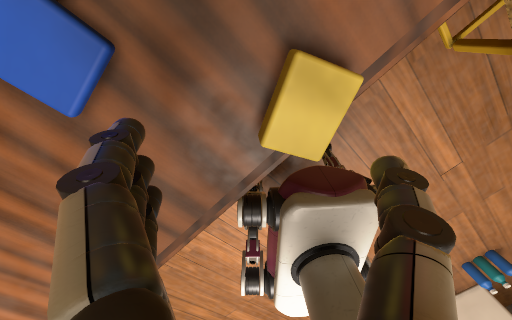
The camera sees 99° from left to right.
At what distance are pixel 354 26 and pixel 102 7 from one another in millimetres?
184

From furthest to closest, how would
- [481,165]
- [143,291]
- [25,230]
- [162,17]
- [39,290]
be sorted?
[481,165]
[39,290]
[25,230]
[162,17]
[143,291]

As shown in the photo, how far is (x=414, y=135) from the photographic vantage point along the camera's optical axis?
1.10 meters

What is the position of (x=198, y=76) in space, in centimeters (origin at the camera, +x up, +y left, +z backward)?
(6.8, 4.7, -18.0)

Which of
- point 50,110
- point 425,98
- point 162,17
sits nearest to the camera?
point 162,17

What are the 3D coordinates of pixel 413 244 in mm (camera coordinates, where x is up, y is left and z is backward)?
(-28, -53, -74)

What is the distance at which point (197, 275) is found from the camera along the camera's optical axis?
1479 millimetres

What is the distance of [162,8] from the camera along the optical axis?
0.15 m

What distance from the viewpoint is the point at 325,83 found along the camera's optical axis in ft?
0.55

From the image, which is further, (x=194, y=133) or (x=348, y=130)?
(x=348, y=130)

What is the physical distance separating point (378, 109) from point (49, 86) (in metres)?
1.12

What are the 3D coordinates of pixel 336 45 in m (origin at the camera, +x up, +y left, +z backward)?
(0.093, -0.065, -0.178)

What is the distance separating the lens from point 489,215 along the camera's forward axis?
4.783 ft

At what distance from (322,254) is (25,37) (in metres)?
0.63

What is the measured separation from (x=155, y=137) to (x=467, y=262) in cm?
243.2

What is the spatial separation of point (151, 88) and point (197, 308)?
1.95 meters

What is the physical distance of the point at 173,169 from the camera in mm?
220

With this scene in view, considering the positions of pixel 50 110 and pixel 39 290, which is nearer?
pixel 50 110

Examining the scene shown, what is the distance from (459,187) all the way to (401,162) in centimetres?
163.7

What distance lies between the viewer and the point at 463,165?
1222mm

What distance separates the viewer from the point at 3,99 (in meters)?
0.17

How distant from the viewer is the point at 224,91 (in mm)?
187

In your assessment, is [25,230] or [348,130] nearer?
[25,230]
